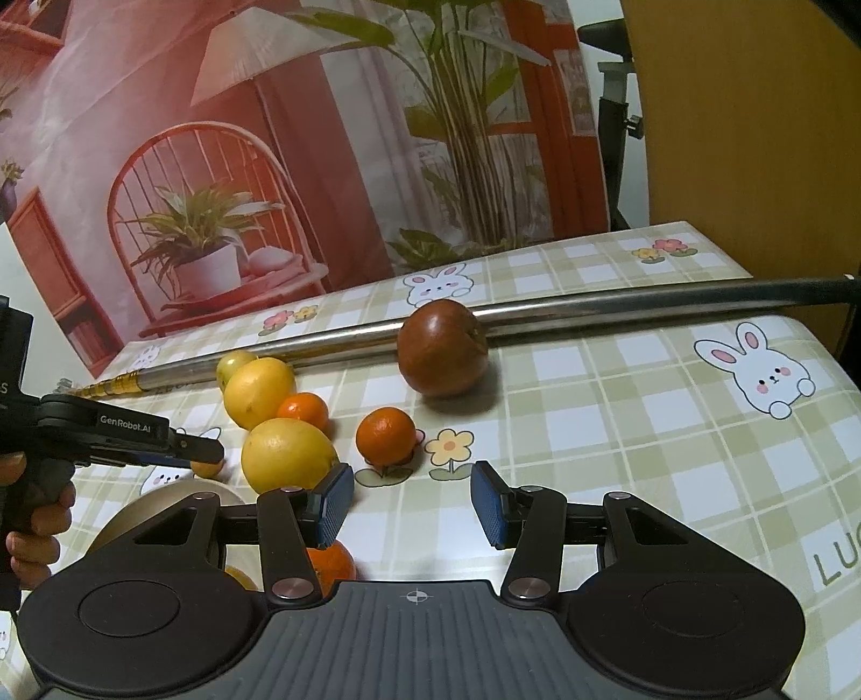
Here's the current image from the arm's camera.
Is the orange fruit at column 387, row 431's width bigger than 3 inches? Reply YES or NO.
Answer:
NO
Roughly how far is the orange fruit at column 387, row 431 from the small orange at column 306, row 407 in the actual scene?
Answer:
About 2.8 inches apart.
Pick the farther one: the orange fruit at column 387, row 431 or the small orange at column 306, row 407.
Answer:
The small orange is the farther one.
